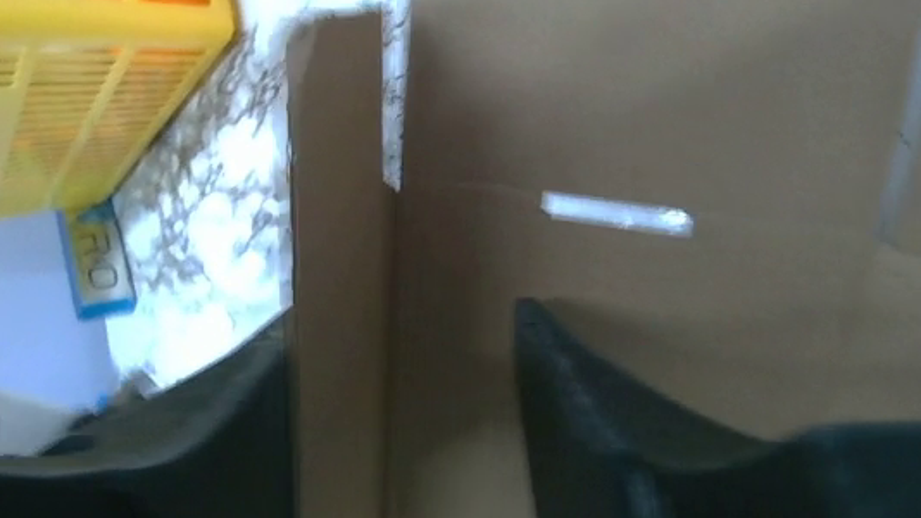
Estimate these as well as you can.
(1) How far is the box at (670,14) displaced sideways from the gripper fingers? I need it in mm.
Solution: 50 millimetres right
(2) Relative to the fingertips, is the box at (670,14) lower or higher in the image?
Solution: higher
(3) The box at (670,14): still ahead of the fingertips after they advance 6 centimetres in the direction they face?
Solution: no
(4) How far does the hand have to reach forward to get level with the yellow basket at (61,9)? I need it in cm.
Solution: about 22 centimetres
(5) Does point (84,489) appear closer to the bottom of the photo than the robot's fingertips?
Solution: yes
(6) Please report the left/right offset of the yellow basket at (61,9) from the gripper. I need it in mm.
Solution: 184 millimetres left
